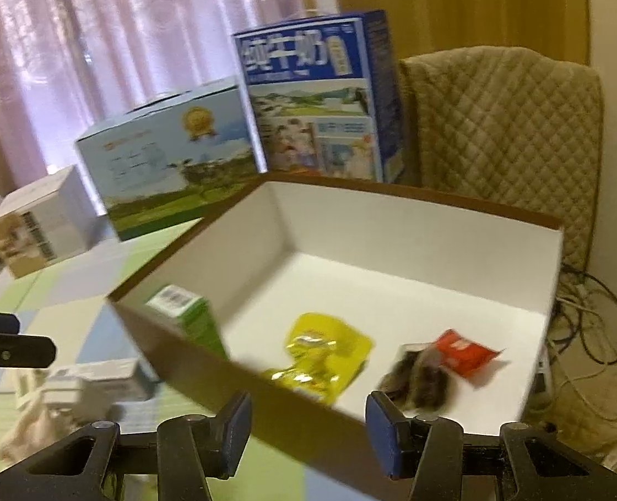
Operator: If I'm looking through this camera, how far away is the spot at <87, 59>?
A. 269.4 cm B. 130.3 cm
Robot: B
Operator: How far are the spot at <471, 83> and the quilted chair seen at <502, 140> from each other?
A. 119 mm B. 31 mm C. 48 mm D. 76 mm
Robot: A
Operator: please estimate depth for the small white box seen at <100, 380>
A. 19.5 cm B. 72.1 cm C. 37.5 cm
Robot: C
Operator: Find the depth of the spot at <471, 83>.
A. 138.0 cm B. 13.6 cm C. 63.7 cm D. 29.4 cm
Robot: C
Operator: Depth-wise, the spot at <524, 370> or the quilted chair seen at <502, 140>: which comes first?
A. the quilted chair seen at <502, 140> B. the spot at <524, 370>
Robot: B
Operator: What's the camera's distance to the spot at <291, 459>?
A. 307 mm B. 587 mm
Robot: A
